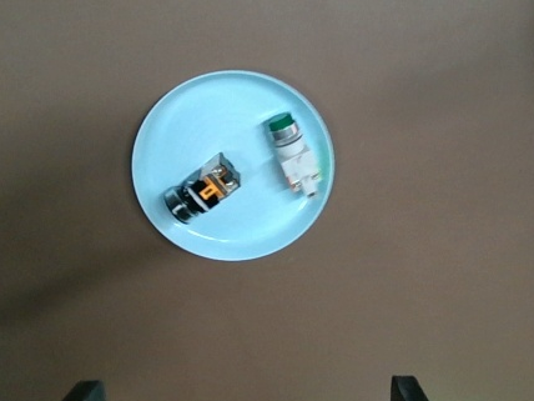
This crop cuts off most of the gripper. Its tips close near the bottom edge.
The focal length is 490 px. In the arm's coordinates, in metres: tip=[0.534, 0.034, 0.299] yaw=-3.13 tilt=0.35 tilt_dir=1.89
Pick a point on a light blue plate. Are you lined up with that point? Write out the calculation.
Light blue plate: at (216, 113)
Where the gripper would land: (232, 134)
Error right in the image ≈ -0.013 m
Error up in the image ≈ 0.021 m
Image right, in the arm's axes = (cos(yaw), sin(yaw)) = (cos(-3.13), sin(-3.13)) = (-1.000, -0.012)
Image up, in the arm's axes = (-sin(yaw), cos(yaw)) = (0.012, -1.000)
Move = error right · image right + error up · image up = -0.013 · (-1.000, -0.012) + 0.021 · (0.012, -1.000) = (0.013, -0.021) m
New position = tip + move = (0.534, 0.034) + (0.013, -0.021) = (0.547, 0.013) m
Distance to move = √(0.013² + (-0.021)²) = 0.025 m
Lined up (within 0.02 m)? 0.025 ≥ 0.02, so no
